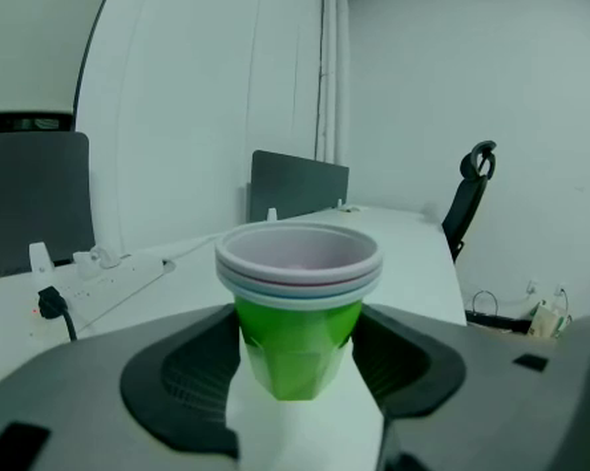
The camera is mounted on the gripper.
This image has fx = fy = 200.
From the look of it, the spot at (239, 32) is forty-nine centimetres from the camera.
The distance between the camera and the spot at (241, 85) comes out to fifty-eight centimetres.
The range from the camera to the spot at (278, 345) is seven centimetres.
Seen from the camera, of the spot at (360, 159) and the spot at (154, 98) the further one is the spot at (360, 159).
